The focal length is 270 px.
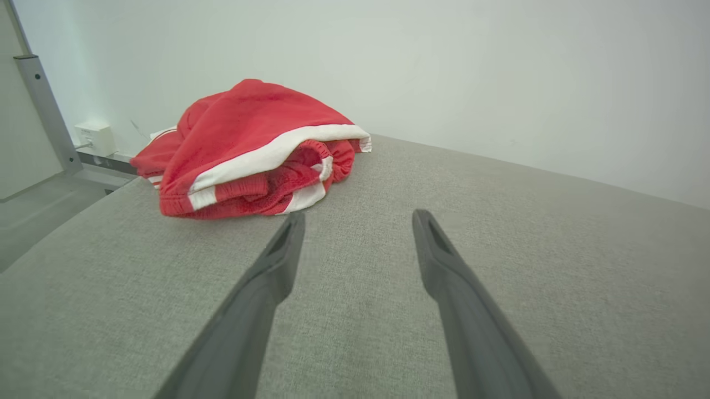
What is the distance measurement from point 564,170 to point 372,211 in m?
0.630

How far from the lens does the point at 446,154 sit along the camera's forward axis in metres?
0.461

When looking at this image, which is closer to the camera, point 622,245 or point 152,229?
point 152,229

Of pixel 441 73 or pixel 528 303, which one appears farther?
pixel 441 73

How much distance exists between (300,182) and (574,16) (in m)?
0.652

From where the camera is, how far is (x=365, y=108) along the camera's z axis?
2.174ft

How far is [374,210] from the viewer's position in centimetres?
29.1

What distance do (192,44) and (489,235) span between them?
79.0cm

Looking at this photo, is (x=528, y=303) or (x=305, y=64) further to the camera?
(x=305, y=64)

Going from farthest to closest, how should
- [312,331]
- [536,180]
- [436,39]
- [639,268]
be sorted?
[436,39] > [536,180] > [639,268] > [312,331]

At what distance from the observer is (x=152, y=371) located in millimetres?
168

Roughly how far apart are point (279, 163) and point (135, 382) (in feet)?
0.601

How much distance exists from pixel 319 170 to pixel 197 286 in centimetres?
14.2

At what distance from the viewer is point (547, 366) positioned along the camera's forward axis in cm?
18.9

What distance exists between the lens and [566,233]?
300 millimetres

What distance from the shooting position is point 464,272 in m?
0.076

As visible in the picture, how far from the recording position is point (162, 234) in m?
0.240

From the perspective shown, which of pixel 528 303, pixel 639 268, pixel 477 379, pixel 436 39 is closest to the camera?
pixel 477 379

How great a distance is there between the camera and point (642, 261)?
279 mm

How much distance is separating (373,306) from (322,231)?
0.286ft

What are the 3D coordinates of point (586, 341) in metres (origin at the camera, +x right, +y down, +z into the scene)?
(0.183, 0.102, 0.205)

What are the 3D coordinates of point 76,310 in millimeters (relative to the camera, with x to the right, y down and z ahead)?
(-205, 72, 186)

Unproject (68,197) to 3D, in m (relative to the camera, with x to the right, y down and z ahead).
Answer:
(-0.853, -0.046, 0.757)
